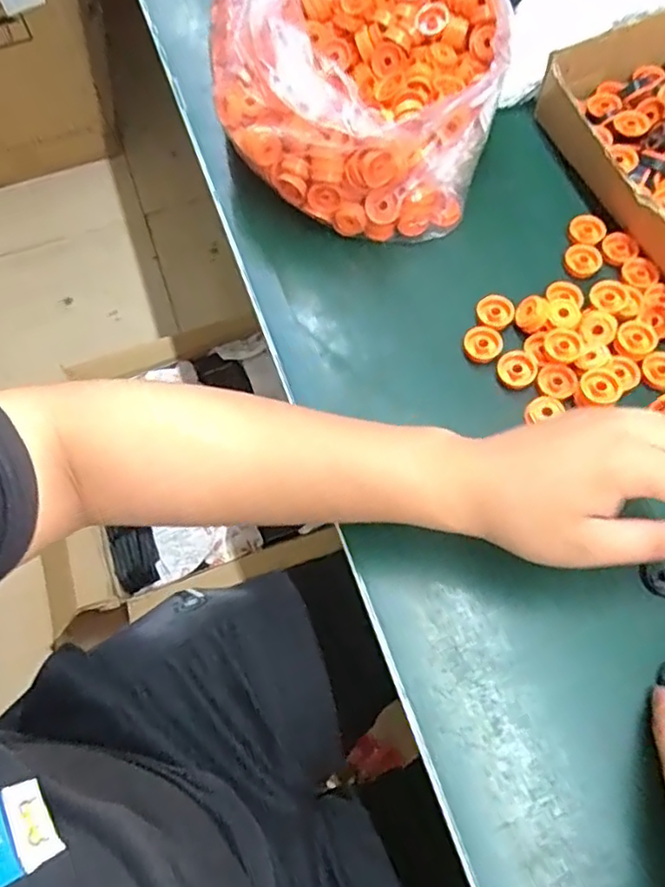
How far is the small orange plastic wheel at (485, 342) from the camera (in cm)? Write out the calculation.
Opposite edges: (462, 345), (503, 345)
Real size ≈ 2.9 cm
Size in pixels = 503 - 462 = 41 px
Focal length ≈ 650 px
Depth = focal length · real size / size in pixels = 650 · 2.9 / 41 = 46.0 cm
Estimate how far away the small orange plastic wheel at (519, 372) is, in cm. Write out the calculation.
Opposite edges: (496, 370), (537, 370)
Real size ≈ 2.9 cm
Size in pixels = 537 - 496 = 41 px
Depth = focal length · real size / size in pixels = 650 · 2.9 / 41 = 46.0 cm
